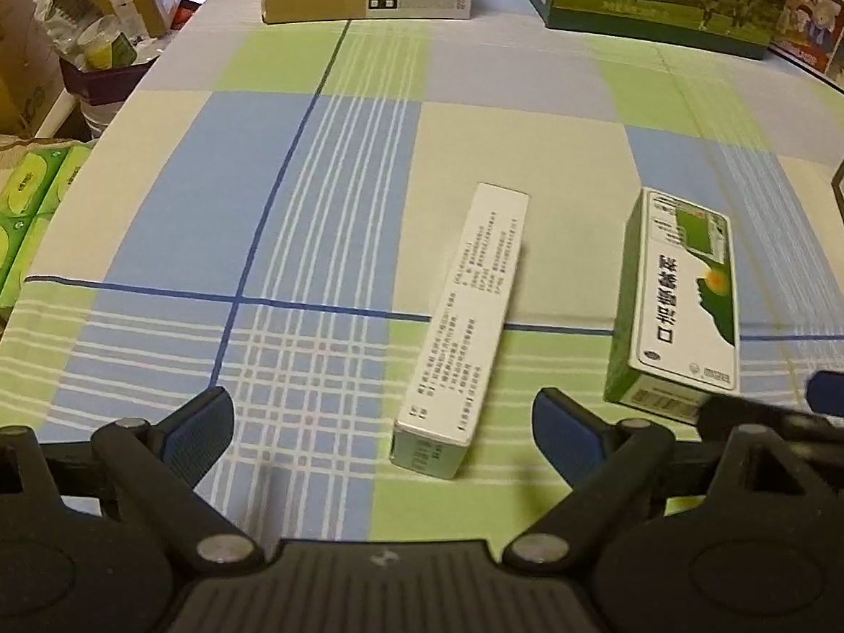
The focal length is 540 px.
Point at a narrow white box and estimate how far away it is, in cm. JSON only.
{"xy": [444, 396], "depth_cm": 17.8}
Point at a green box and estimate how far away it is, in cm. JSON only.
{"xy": [677, 321], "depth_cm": 20.9}
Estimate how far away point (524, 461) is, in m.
0.201
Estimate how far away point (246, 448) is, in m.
0.201
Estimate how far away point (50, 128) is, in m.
0.874
